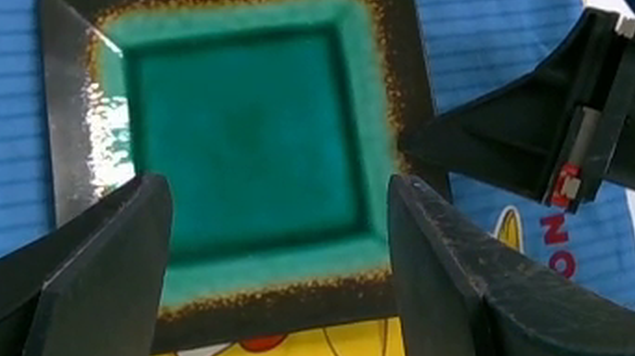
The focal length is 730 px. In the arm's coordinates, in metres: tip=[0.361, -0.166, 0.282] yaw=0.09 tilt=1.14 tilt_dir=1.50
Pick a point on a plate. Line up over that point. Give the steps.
Plate: pixel (242, 127)
Where the gripper would land: (131, 239)
Error right in the image ≈ 0.058 m
Error up in the image ≈ 0.063 m
Image right, in the arm's axes = (cos(yaw), sin(yaw)) = (cos(0.09), sin(0.09)) = (0.996, 0.090)
Image up, in the arm's axes = (-sin(yaw), cos(yaw)) = (-0.090, 0.996)
Move = error right × image right + error up × image up = 0.058 × (0.996, 0.090) + 0.063 × (-0.090, 0.996) = (0.052, 0.068) m
New position = tip + move = (0.361, -0.166) + (0.052, 0.068) = (0.413, -0.098) m
Length of the move = √(0.052² + 0.068²) = 0.086 m
Lined up to begin with (within 0.02 m)? 0.086 ≥ 0.02, so no
